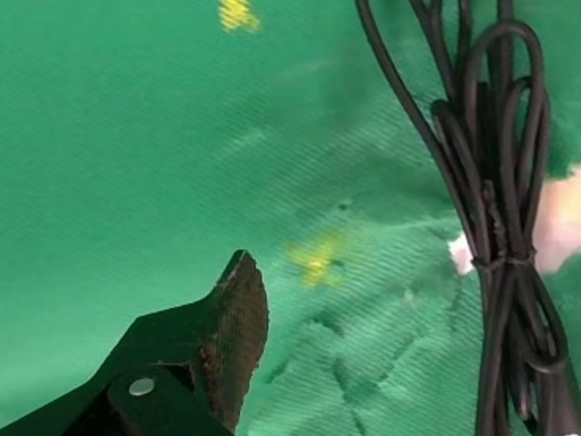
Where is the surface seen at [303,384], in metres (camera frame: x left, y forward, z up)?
(-0.004, 0.189, -0.045)

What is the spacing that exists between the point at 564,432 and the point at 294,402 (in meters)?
0.073

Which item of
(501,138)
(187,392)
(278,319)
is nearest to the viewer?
(187,392)

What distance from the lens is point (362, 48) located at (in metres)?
0.177

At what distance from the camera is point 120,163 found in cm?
19.8

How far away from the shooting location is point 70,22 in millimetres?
199

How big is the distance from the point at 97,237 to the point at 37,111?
0.037 metres

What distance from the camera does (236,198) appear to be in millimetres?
190

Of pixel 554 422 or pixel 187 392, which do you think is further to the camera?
pixel 554 422

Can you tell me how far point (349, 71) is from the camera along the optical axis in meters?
0.179

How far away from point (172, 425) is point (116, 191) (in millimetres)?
113

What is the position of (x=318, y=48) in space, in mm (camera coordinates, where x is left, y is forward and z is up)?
(-8, 181, 44)

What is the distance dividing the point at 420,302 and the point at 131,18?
106mm

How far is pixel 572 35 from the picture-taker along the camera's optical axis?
162 mm

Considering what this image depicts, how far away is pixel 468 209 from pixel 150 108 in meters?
0.088

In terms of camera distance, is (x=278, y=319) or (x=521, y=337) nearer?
(x=521, y=337)

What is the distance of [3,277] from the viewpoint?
0.690ft

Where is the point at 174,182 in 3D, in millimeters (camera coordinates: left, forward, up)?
(29, 194, 9)

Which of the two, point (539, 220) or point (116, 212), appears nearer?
point (539, 220)

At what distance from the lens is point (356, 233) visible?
0.182 metres

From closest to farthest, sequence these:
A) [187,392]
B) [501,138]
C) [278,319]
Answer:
[187,392], [501,138], [278,319]

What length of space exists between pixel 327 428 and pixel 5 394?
0.092 meters

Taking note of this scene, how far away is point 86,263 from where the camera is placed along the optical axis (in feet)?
0.666
